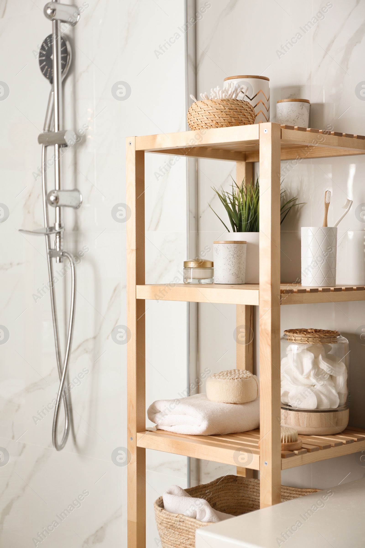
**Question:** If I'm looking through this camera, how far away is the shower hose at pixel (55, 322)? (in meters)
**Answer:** 2.244 meters

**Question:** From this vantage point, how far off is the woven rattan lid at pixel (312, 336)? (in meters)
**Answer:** 1.839 meters

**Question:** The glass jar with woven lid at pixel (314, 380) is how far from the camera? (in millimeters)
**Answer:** 1825 millimeters

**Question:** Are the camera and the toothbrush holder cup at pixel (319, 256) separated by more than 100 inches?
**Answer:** No

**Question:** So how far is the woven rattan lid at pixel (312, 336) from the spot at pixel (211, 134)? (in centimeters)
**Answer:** 42.6 centimeters

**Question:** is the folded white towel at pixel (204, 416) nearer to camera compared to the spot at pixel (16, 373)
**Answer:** Yes

